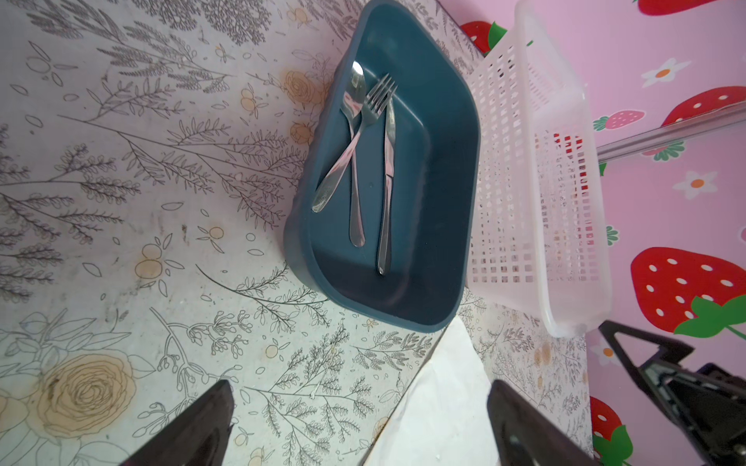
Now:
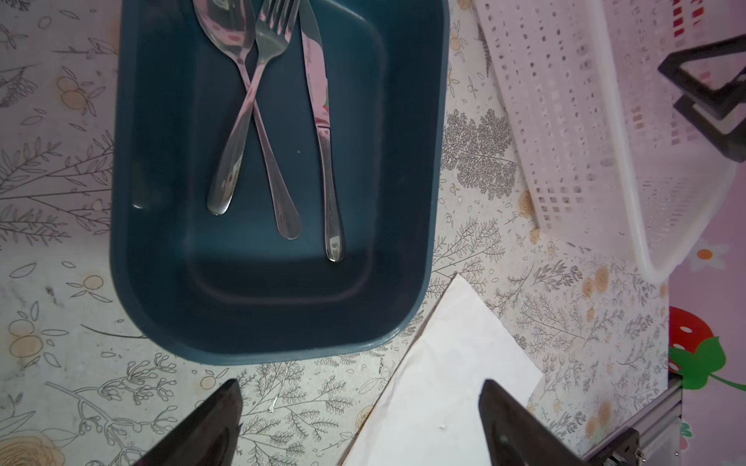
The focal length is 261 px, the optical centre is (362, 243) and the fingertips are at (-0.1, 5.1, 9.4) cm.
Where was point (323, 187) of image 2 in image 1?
[382, 217]
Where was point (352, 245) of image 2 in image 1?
[394, 266]
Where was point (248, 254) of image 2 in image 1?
[327, 249]
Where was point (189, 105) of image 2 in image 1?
[318, 135]
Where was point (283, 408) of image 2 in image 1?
[321, 397]
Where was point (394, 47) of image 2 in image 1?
[437, 144]
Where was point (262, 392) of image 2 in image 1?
[309, 374]
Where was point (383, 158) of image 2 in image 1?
[421, 210]
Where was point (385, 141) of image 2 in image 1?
[423, 200]
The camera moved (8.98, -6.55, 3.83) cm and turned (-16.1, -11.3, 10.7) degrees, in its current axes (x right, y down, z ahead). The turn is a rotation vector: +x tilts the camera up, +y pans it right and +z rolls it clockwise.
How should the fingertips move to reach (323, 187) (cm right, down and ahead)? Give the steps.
Match in image 1: (382, 217)
Lens distortion: small
With the camera's turn undone = (382, 217) rotated by (16.1, 11.3, -10.7) degrees = (426, 128)
Shift in x = 426 - 323 = 103 px
Pixels from centre = 426 - 362 = 64 px
Depth = (focal length * move right - pixels from centre * move ahead) / shift = (261 * 8.98 - 64 * 3.83) / 103 = (2343.78 - 245.12) / 103 = 2098.66 / 103 = 20.4 cm
Right of the camera ≈ -3.1 cm
Down from the camera ≈ -4.1 cm
Offset = (right, down, depth) - fingertips = (-3.1, -4.1, 20.4) - (-0.1, 5.1, 9.4) = (-3.0, -9.2, 11.0) cm
Between the fingers? no
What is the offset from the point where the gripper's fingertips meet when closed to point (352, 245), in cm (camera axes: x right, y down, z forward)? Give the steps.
Match in image 1: (394, 266)
Lens distortion: small
With the camera's turn undone = (394, 266) rotated by (16.1, 11.3, -10.7) degrees = (446, 180)
Shift in x = 446 - 352 = 94 px
Pixels from centre = 446 - 362 = 84 px
Depth = (focal length * move right - pixels from centre * move ahead) / shift = (261 * 8.98 - 84 * 3.83) / 94 = (2343.78 - 321.72) / 94 = 2022.06 / 94 = 21.5 cm
Right of the camera = (x - centre x) * depth / focal length = (352 - 362) * 21.5 / 261 = -0.8 cm
Down from the camera = (y - centre y) * depth / focal length = (245 - 243) * 21.5 / 261 = 0.2 cm
Offset = (right, down, depth) - fingertips = (-0.8, 0.2, 21.5) - (-0.1, 5.1, 9.4) = (-0.7, -4.9, 12.1) cm
Between the fingers? no
